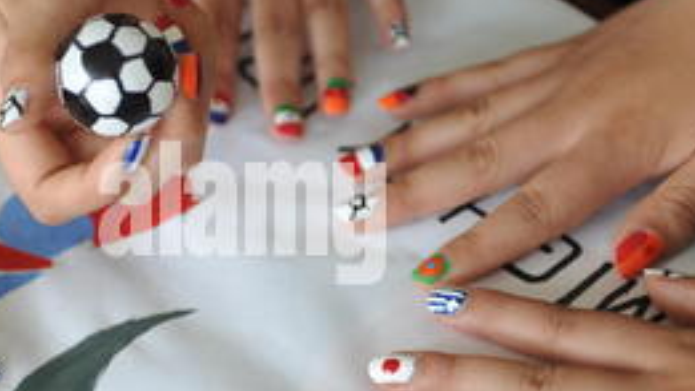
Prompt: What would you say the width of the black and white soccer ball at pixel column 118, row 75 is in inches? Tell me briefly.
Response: It's about 1.5 in across.

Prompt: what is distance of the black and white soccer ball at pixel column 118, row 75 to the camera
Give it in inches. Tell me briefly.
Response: That's 20.0 in.

